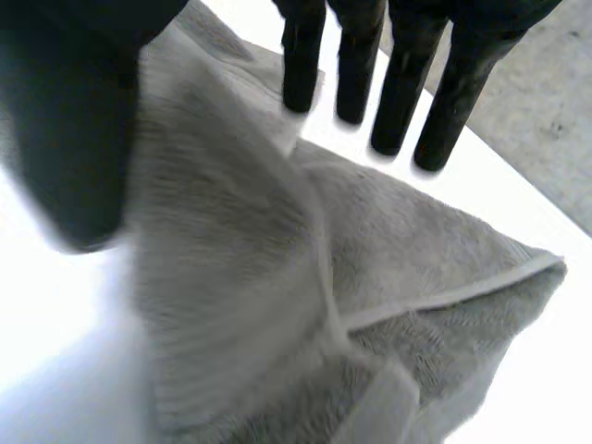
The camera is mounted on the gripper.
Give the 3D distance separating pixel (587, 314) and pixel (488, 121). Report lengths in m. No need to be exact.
roughly 0.33 m

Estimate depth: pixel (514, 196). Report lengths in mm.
464 mm or so.

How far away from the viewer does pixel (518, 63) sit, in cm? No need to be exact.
About 52 cm.

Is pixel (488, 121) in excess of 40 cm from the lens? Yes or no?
Yes

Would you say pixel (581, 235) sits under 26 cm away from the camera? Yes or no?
No

